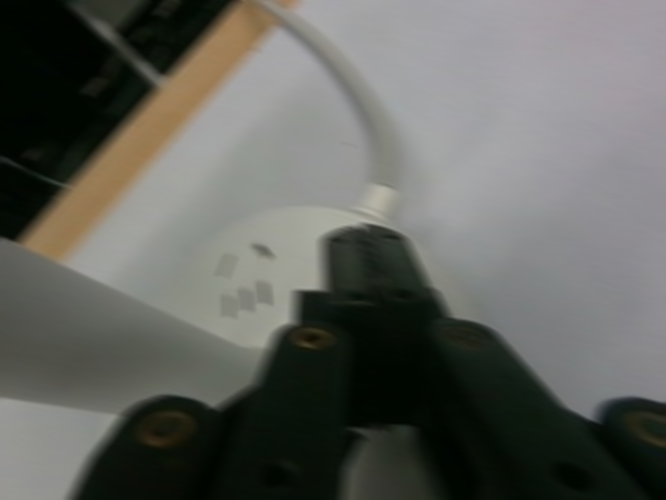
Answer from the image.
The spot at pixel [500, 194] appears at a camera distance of fourteen centimetres.
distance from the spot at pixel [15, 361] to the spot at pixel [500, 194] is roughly thirteen centimetres
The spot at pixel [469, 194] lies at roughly fifteen centimetres from the camera.
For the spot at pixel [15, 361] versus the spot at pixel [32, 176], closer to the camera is the spot at pixel [15, 361].
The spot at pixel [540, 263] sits thirteen centimetres from the camera.
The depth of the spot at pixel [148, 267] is twenty centimetres.
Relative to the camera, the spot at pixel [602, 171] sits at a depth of thirteen centimetres.
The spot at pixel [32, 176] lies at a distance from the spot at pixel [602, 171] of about one hundred ninety-six centimetres.
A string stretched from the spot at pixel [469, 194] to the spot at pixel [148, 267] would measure fourteen centimetres.
